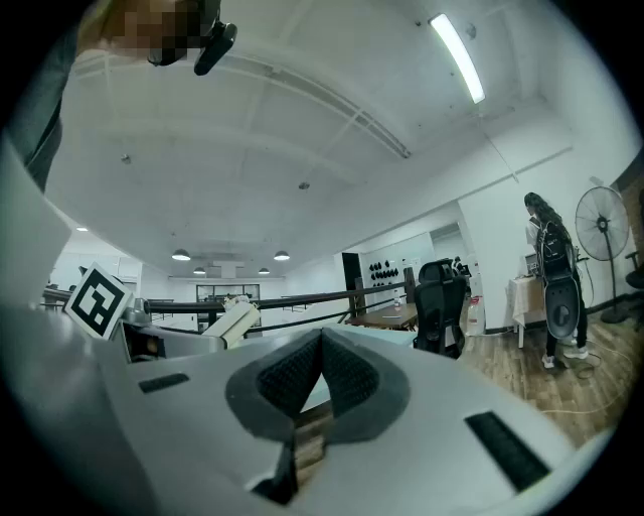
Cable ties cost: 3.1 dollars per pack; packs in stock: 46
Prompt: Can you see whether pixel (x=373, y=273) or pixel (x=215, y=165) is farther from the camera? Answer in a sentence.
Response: From the camera's viewpoint, the farther of pixel (x=373, y=273) and pixel (x=215, y=165) is pixel (x=373, y=273).

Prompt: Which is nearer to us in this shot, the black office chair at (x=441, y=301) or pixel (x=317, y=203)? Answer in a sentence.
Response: Between the black office chair at (x=441, y=301) and pixel (x=317, y=203), the lens is nearest to the black office chair at (x=441, y=301).

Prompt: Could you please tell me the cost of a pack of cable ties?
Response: 3.1 dollars per pack

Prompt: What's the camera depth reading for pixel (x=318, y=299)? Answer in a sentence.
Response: The z-distance from the camera to pixel (x=318, y=299) is 1.43m.

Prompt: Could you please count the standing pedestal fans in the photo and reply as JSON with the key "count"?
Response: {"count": 1}

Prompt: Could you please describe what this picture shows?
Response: A fisheye view from behind a gripper's jaws shows a bright room with a white ceiling, a wooden-look floor, a black office chair, a standing fan and a person with long dark hair on the right.

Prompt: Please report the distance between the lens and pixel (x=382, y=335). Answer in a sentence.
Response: From the lens, pixel (x=382, y=335) is about 0.81m away.

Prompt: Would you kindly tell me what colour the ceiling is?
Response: White

